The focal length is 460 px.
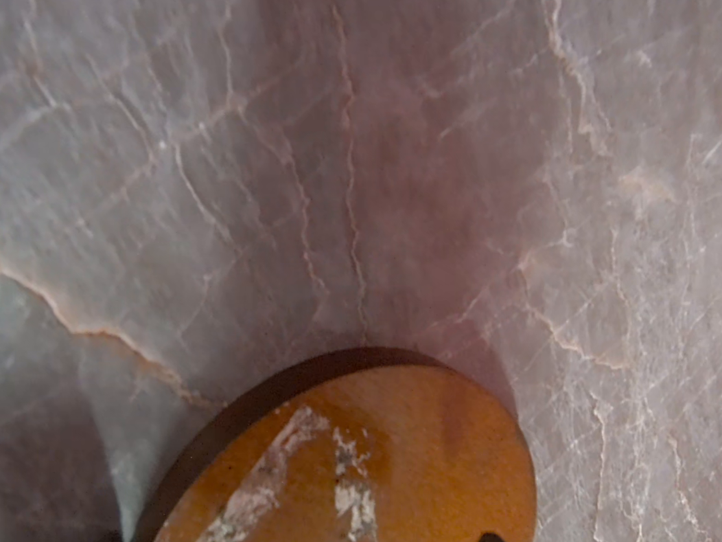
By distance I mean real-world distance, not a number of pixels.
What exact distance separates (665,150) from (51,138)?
0.156 metres

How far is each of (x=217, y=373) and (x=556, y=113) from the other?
0.100m

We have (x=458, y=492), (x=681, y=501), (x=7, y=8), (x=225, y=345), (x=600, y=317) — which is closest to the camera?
(x=7, y=8)

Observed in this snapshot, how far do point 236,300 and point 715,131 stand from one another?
0.497 feet

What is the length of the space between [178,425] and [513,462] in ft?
0.284

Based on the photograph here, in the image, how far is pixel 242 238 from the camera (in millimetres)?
89

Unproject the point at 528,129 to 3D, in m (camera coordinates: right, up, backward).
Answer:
(0.039, 0.031, -0.121)

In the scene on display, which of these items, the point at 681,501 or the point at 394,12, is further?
the point at 681,501

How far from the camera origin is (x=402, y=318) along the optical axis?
0.368ft

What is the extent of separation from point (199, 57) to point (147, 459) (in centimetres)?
7.2

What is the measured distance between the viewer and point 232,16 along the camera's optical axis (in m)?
0.082

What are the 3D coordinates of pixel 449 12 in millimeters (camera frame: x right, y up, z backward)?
(17, 50, -104)

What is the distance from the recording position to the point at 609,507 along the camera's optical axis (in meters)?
0.174

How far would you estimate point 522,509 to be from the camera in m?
0.131

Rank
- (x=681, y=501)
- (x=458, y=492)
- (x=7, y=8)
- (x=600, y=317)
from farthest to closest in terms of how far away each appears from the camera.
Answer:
(x=681, y=501), (x=600, y=317), (x=458, y=492), (x=7, y=8)

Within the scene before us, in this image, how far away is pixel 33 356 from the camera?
73 mm

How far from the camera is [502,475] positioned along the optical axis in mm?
124

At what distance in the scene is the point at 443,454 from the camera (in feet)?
0.368

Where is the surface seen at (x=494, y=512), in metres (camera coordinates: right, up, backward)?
(0.034, -0.060, -0.125)

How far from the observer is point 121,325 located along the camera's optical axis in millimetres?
80

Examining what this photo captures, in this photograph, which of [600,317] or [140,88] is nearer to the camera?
[140,88]

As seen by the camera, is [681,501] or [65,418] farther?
[681,501]
